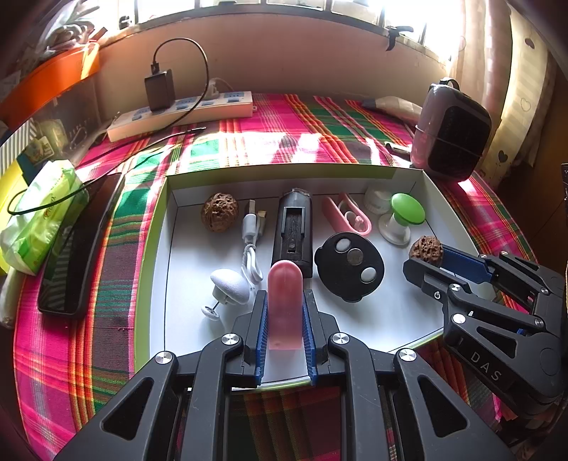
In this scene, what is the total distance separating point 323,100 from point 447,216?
1.196 ft

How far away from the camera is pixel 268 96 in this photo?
1.215ft

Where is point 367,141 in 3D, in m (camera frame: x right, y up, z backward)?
(0.124, 0.148, -0.285)

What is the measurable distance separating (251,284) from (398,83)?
0.61 metres

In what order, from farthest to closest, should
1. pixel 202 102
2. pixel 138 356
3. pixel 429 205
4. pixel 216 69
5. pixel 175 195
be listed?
pixel 216 69, pixel 202 102, pixel 429 205, pixel 175 195, pixel 138 356

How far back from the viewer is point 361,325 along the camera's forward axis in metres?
0.13

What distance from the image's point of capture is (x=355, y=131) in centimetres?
30.4

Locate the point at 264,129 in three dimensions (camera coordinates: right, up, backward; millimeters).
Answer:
(-26, 152, -272)

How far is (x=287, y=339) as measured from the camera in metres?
0.10

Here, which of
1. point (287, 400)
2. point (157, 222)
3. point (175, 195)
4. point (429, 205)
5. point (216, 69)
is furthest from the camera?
point (216, 69)

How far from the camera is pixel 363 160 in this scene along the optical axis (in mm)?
248

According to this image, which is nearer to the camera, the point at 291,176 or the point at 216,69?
the point at 291,176

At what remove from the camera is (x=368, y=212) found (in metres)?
0.19

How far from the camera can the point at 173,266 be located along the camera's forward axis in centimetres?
14.1

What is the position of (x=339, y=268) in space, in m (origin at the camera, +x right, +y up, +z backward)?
(0.035, -0.018, -0.134)

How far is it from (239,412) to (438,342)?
0.478 ft

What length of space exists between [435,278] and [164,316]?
177mm

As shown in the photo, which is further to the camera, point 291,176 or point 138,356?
point 291,176

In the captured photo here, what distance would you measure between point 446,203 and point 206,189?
8.43 inches

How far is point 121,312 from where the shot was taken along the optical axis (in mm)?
117

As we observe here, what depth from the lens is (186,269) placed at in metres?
0.14

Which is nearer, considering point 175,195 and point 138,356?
point 138,356

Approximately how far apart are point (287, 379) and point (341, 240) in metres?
0.10
